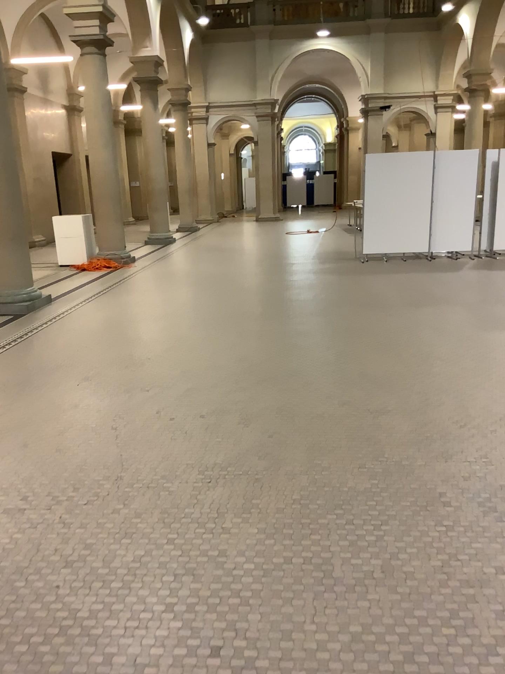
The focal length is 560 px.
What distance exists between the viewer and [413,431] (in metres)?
3.38

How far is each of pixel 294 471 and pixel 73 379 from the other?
2297 millimetres

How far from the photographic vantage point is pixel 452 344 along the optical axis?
4.95 metres

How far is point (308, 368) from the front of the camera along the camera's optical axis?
179 inches

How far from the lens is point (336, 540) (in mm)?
2402

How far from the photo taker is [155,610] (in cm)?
204

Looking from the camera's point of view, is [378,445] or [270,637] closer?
[270,637]

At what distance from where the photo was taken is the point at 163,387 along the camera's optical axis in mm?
4285

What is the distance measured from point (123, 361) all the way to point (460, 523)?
128 inches

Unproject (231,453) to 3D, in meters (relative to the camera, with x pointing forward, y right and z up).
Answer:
(3.22, -0.11, -0.71)

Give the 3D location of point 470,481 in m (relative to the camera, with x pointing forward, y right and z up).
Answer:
(2.82, 1.11, -0.77)

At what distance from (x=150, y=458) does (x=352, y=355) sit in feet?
7.32

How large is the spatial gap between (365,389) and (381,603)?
214 cm

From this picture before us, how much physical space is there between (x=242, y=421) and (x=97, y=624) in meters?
1.78

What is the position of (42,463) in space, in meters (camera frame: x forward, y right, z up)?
(3.18, -1.19, -0.76)

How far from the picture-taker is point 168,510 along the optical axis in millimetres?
2666

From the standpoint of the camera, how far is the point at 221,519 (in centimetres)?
259

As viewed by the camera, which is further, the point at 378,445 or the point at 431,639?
the point at 378,445

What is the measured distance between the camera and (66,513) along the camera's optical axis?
8.79ft

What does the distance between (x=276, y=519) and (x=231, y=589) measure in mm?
494
